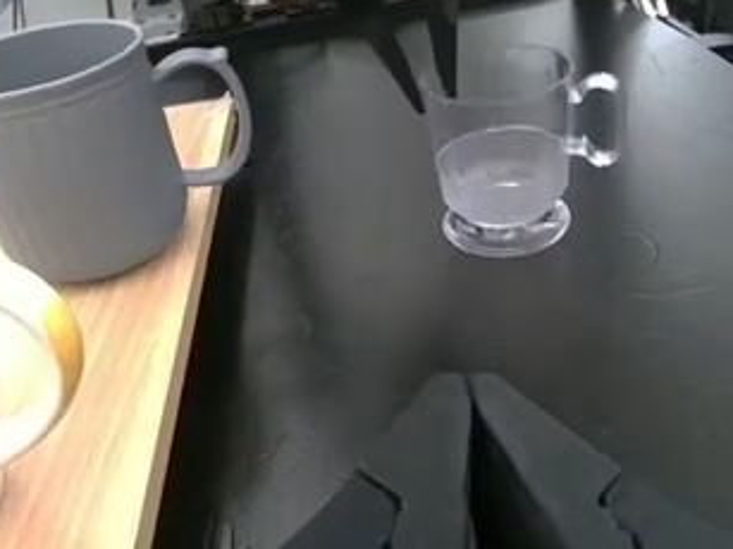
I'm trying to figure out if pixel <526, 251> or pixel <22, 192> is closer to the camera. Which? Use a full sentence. For pixel <526, 251> versus pixel <22, 192>, closer to the camera is pixel <22, 192>.
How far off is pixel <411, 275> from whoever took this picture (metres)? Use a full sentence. The camera is separated from pixel <411, 275> by 0.380 meters.
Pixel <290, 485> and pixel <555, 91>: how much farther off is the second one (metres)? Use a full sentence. Measured from the camera, pixel <555, 91> sits behind pixel <290, 485> by 0.053 meters.
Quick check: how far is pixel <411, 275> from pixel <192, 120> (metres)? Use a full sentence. The distance from pixel <411, 275> to pixel <192, 120> is 0.190 meters.
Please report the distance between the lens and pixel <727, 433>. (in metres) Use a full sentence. The z-distance from the camera to pixel <727, 433> is 0.275 meters.
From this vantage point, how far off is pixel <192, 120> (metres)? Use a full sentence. The distance between the lens and pixel <192, 120> is 0.482 meters.
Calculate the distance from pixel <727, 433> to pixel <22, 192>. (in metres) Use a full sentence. The distance from pixel <727, 433> to pixel <22, 192> is 0.283 meters.
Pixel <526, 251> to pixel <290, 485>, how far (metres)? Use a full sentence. Taking depth into account, pixel <526, 251> and pixel <290, 485> are 0.172 meters apart.
